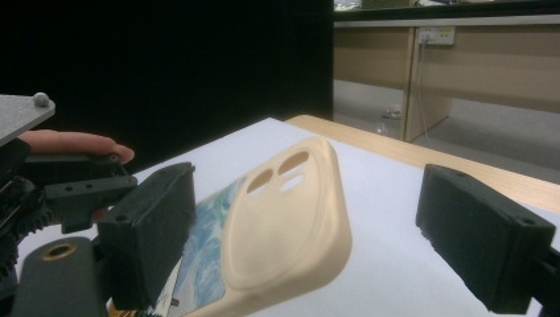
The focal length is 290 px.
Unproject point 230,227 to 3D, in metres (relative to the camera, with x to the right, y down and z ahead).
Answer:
(-0.024, 0.033, 0.137)

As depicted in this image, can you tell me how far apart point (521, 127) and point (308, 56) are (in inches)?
57.87

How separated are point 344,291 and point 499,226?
0.699ft

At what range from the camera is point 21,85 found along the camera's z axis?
67.4cm

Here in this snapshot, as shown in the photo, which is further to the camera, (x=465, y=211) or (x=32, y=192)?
(x=32, y=192)

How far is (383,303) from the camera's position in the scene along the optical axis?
9.45 inches

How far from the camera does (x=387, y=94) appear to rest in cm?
239.2

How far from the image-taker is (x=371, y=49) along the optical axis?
68.19 inches

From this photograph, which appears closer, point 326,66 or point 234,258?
point 234,258

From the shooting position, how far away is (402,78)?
65.52 inches

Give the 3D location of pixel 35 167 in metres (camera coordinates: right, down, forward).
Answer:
(-0.140, 0.005, 0.163)

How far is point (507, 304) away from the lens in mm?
69

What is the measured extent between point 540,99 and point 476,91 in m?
0.250

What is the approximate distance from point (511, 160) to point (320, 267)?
6.169ft

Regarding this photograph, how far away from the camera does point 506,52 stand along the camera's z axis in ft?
4.147

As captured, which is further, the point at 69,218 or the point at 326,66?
the point at 326,66

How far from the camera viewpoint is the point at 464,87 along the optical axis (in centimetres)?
145.3

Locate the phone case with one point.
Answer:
[291, 223]
